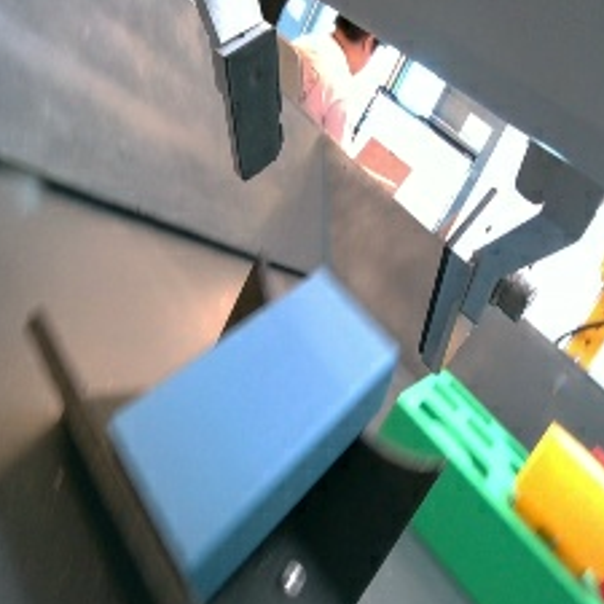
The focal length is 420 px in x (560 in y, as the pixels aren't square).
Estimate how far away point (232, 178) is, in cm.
47.6
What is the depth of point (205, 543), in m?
0.120
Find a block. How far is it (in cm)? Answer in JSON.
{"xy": [229, 444], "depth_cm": 13.8}
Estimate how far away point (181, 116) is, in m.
0.414
